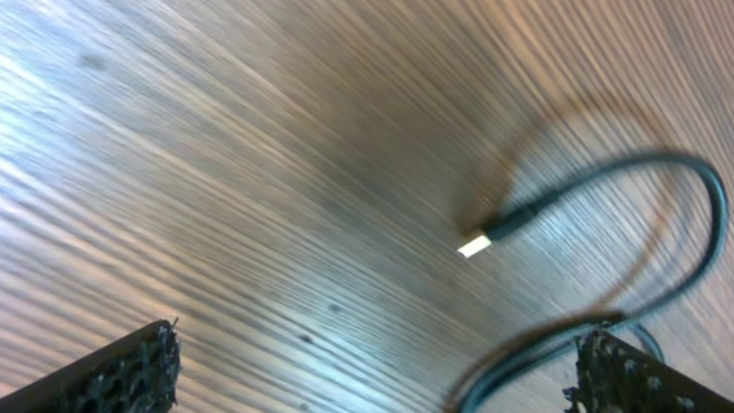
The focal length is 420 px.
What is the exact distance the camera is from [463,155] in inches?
5.85

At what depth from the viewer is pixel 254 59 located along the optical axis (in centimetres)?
12.1

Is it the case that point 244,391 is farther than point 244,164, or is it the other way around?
point 244,391

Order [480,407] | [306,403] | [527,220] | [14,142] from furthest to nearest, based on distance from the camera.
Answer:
[480,407] → [306,403] → [527,220] → [14,142]

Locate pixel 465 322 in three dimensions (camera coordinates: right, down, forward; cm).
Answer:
(4.5, 5.2, 19.1)

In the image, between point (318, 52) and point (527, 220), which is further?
point (527, 220)

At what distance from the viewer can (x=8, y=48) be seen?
109 millimetres

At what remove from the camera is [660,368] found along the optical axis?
0.072 metres

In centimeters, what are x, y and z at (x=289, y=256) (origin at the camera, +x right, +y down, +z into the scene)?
(-2.8, 1.8, 15.5)

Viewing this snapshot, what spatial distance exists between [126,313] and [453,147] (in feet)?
0.427

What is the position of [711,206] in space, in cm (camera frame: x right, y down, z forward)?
(15.8, 0.0, 18.6)

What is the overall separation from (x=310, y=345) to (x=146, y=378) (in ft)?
0.322

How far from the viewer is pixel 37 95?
0.115 m

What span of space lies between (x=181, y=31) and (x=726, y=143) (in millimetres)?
210

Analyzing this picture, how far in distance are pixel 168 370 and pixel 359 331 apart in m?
0.097

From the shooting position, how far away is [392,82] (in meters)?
0.131

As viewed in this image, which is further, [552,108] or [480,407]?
[480,407]

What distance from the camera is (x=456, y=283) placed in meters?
0.178

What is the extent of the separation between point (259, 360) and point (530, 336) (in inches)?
5.03

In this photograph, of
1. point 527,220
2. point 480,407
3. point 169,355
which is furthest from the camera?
point 480,407

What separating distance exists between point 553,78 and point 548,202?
0.050 m

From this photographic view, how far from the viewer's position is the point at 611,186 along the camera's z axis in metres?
0.168

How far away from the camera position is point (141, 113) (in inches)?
4.82
